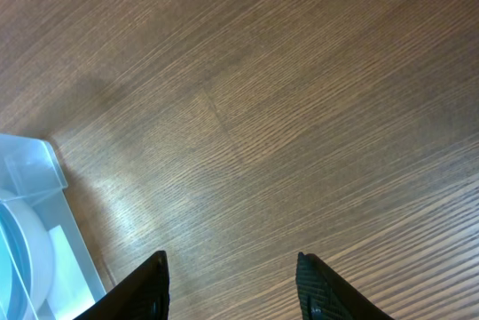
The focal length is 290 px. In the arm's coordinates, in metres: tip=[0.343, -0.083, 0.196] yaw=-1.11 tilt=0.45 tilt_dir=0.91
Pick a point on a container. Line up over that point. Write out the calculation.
Container: pixel (28, 276)
Spot straight below the gripper: (283, 188)
Error right in the picture ≈ -0.260 m
Error up in the picture ≈ -0.096 m
Picture right, in the arm's axes = (cos(yaw), sin(yaw)) = (cos(-1.11), sin(-1.11)) = (0.445, -0.896)
Picture up, in the arm's axes = (-sin(yaw), cos(yaw)) = (0.896, 0.445)
Move = error right × picture right + error up × picture up = -0.260 × (0.445, -0.896) + (-0.096) × (0.896, 0.445) = (-0.202, 0.190) m
Goal = tip + move = (0.343, -0.083) + (-0.202, 0.190) = (0.141, 0.107) m
Length of the move = √((-0.202)² + 0.190²) = 0.277 m
Lined up to begin with (within 0.02 m)? 0.277 ≥ 0.02, so no
